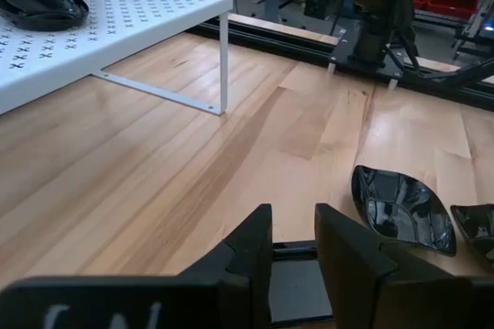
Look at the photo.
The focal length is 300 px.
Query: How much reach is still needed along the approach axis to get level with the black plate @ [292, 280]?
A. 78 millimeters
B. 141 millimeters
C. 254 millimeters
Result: A
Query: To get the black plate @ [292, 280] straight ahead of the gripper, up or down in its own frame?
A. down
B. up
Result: A
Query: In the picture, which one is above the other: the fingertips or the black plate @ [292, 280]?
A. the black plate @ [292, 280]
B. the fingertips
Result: B
